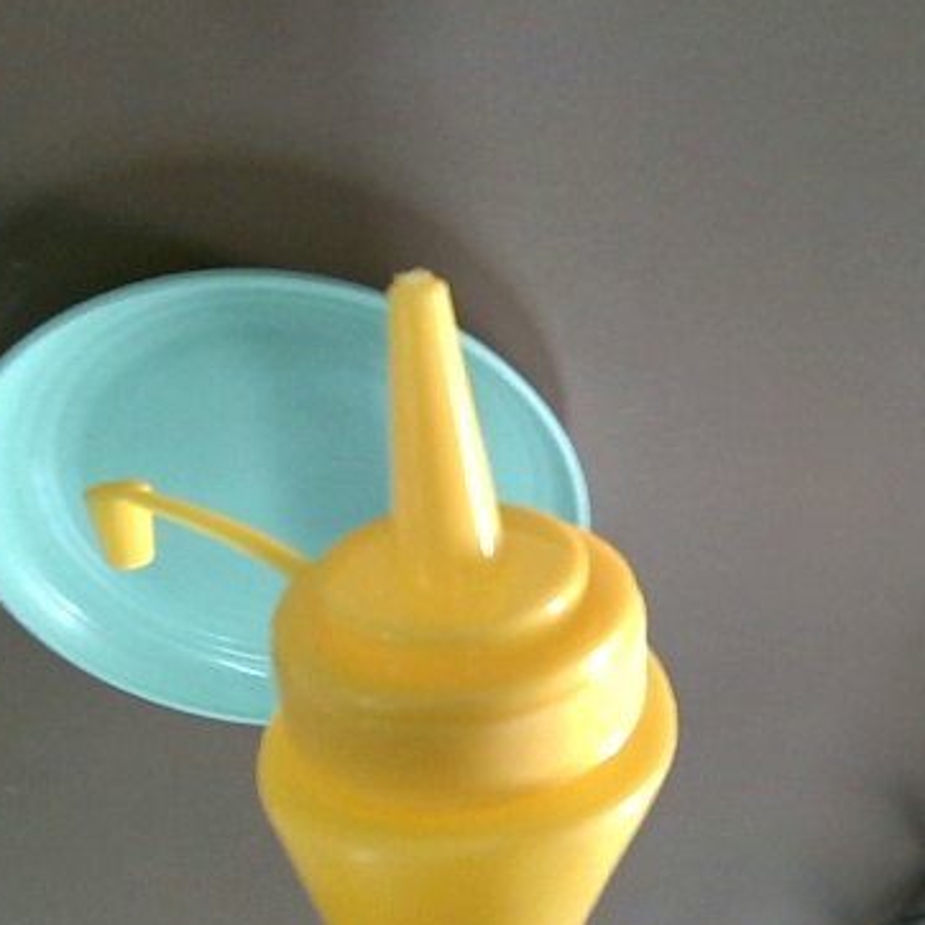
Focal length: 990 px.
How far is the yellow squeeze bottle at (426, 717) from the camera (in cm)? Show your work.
True size ≈ 3.9 cm
Edge pixels: (274, 654), (646, 809)
Size in the image = √((646 − 274)² + (809 − 654)²) = 403 px
Depth = focal length × true size ÷ size in the image = 990 × 3.9 ÷ 403 = 9.6 cm
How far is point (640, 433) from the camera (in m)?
0.349
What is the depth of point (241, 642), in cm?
38.5
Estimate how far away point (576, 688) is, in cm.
9.1
